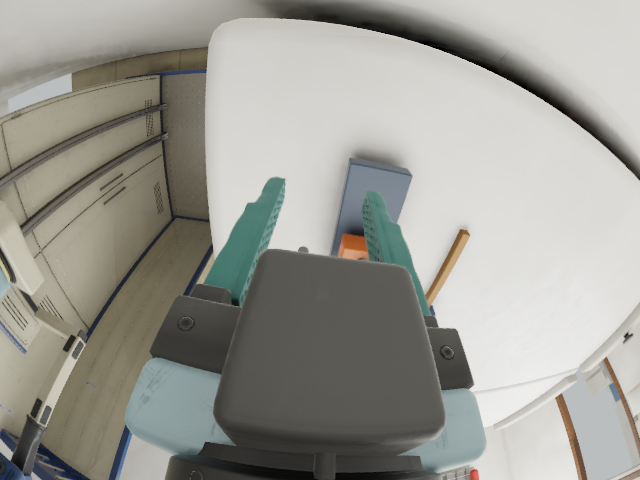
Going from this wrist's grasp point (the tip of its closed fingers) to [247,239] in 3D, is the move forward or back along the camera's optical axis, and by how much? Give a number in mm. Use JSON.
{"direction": "back", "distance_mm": 63}

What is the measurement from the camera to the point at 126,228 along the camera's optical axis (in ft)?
2.809

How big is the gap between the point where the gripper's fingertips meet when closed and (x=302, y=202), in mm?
162

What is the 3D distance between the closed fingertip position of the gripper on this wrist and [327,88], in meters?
0.152

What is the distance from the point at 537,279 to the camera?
391 mm

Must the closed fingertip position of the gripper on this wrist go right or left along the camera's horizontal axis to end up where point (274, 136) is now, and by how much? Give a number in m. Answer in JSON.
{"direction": "left", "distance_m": 0.054}

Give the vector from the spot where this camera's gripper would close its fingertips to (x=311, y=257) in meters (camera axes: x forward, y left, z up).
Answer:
(-0.116, 0.005, -0.032)

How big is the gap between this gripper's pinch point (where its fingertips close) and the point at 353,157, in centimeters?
14.3

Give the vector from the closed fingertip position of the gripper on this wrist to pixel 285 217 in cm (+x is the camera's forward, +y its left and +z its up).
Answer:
(17.3, 4.8, 0.1)

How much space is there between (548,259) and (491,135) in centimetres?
29.6

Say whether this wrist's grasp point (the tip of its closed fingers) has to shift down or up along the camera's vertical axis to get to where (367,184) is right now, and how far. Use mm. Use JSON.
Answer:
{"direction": "up", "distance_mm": 31}

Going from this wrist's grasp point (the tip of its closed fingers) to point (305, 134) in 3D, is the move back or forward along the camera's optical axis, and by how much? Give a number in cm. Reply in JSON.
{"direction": "forward", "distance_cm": 10.8}

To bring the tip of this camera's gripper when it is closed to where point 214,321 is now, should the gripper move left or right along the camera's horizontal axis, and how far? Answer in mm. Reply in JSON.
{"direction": "left", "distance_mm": 29}

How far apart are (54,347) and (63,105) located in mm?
712

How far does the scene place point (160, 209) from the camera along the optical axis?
1.110 meters

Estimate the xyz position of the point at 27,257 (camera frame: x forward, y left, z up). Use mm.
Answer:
(248, 509, -30)

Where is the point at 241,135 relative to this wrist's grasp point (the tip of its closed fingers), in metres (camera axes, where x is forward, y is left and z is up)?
(0.110, 0.093, 0.092)

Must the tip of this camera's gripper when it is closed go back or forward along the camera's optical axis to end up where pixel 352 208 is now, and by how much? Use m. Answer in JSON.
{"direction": "forward", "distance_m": 0.124}

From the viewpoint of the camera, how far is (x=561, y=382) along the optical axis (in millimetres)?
814

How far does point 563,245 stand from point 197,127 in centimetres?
130.2
